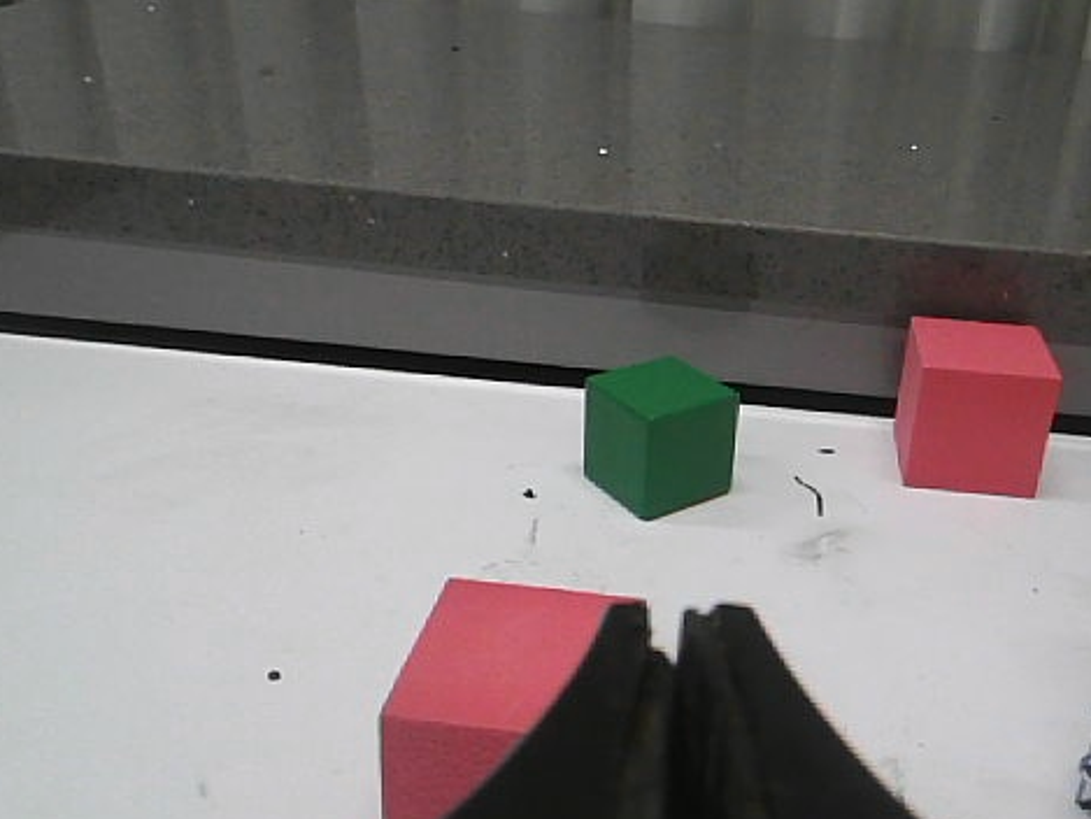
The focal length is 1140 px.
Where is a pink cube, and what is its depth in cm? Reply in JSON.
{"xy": [982, 385], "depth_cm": 49.0}
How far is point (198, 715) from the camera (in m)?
0.356
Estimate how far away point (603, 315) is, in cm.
57.2
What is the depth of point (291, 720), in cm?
35.7
